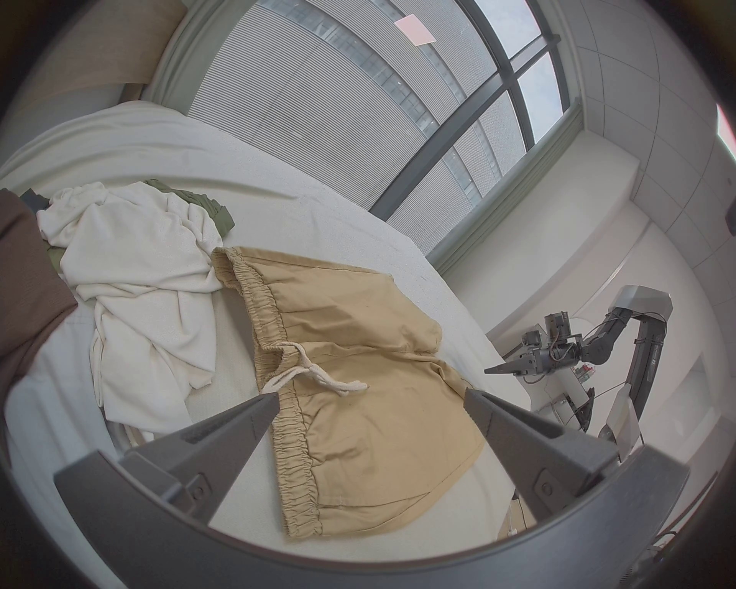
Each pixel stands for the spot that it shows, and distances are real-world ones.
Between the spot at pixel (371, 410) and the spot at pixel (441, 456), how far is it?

~13.8 cm

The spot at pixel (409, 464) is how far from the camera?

I'd say 19.6 cm.

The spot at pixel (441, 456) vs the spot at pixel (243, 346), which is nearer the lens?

The spot at pixel (243, 346), it seems.

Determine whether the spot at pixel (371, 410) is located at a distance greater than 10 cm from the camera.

yes

